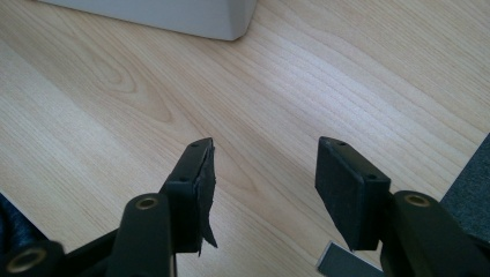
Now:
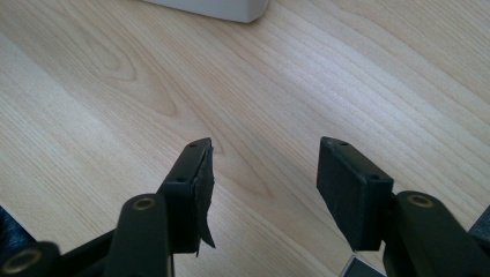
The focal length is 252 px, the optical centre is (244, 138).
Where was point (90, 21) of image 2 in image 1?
[96, 42]
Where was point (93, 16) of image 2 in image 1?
[98, 38]
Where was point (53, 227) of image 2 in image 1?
[62, 224]
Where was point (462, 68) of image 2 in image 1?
[417, 75]
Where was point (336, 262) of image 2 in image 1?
[316, 248]
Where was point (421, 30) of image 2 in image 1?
[381, 43]
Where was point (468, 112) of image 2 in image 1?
[424, 112]
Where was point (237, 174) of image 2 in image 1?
[226, 172]
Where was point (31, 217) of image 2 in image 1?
[42, 216]
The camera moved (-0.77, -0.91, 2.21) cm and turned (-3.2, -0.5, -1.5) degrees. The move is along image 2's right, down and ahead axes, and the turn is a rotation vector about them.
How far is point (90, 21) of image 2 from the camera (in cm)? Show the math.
Match in image 1: (96, 42)
Lens distortion: small
With the camera's turn undone = (96, 42) rotated by (3.2, 0.5, 1.5) degrees = (98, 22)
Disparity in x = 98 − 90 = 8 px, too small to triangulate
Depth by eye ≈ 17.0 cm
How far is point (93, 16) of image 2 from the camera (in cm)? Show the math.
Match in image 1: (98, 38)
Lens distortion: small
With the camera's turn undone = (98, 38) rotated by (3.2, 0.5, 1.5) degrees = (100, 18)
Disparity in x = 100 − 93 = 7 px, too small to triangulate
Depth by eye ≈ 17.0 cm
